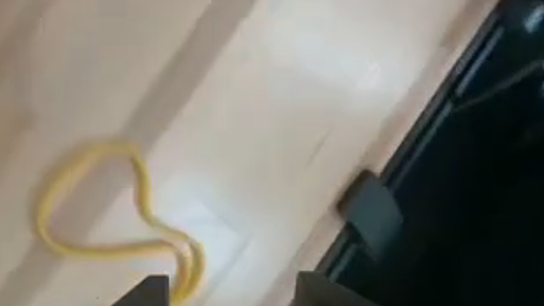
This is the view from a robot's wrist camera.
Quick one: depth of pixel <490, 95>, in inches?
The depth is 13.4in.

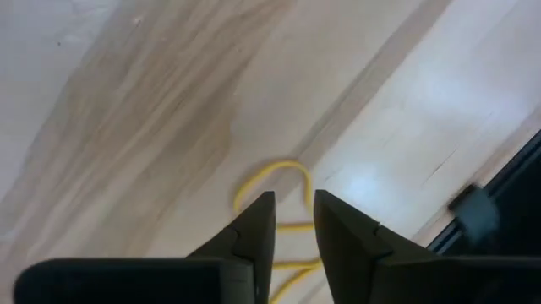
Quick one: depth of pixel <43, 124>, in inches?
The depth is 3.8in.

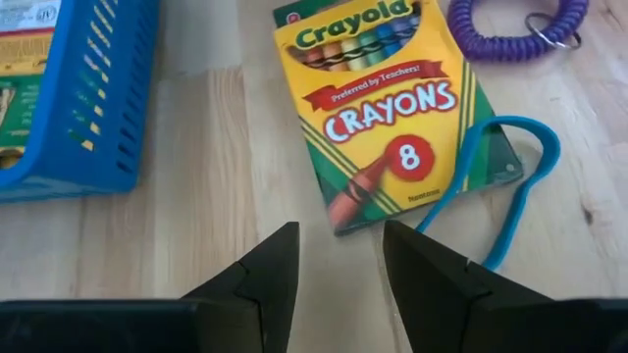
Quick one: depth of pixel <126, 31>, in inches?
The depth is 5.1in.

